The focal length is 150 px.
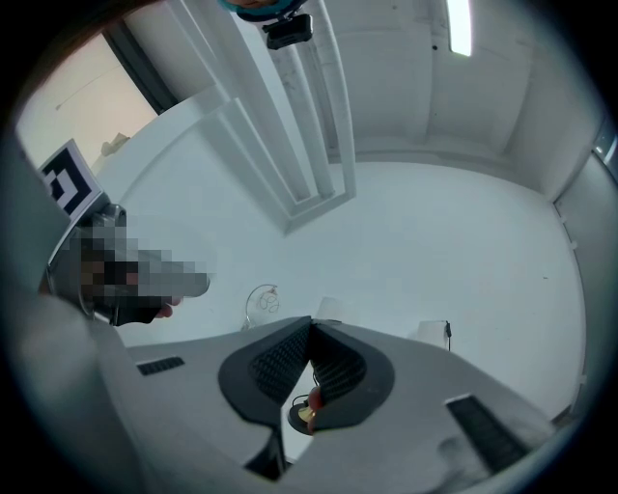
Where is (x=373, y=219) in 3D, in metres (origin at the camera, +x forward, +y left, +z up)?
(1.036, -0.475, 0.199)

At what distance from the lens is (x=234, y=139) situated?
0.628m

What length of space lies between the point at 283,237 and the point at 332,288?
0.574 meters

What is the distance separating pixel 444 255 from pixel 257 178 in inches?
51.98

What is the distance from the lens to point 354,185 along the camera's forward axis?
1090 mm

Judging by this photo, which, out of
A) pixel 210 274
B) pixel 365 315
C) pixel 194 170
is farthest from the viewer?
pixel 365 315

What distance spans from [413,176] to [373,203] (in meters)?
0.553

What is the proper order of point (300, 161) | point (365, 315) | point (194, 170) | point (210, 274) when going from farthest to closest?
1. point (300, 161)
2. point (365, 315)
3. point (210, 274)
4. point (194, 170)

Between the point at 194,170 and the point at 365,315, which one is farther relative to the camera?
the point at 365,315

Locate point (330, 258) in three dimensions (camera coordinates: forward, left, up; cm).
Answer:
(99.1, -14.2, -8.4)

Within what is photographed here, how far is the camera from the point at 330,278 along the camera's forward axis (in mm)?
923

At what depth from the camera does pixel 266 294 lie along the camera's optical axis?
0.737 meters

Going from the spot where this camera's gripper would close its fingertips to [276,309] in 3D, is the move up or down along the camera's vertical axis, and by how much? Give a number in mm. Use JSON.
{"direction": "down", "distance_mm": 286}

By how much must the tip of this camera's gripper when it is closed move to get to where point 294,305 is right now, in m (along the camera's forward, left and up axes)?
(0.796, 0.090, -0.333)

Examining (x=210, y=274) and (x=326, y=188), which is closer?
(x=210, y=274)

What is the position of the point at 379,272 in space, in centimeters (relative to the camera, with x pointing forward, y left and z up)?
(85.0, -43.6, -16.7)

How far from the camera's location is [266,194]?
0.944 meters

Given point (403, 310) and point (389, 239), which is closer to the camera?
point (403, 310)

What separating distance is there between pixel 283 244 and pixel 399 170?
1.305m

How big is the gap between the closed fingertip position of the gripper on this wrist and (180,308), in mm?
669

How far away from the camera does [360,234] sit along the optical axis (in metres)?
1.007

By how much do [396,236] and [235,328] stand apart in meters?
1.190

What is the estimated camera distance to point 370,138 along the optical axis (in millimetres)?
1794

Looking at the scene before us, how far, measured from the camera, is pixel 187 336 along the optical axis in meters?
0.472

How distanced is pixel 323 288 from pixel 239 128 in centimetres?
108.5

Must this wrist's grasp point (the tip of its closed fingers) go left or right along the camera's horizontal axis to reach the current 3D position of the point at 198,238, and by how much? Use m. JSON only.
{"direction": "left", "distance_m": 0.475}

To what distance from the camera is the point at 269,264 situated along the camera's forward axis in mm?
1039
